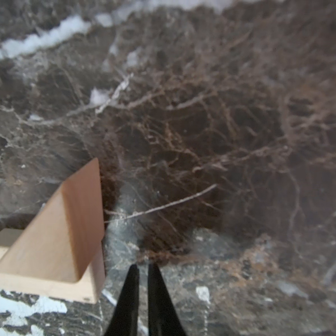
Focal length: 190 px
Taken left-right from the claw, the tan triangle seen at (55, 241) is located 0.032 m to the left.
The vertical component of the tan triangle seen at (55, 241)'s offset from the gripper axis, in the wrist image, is 0.035 m up.
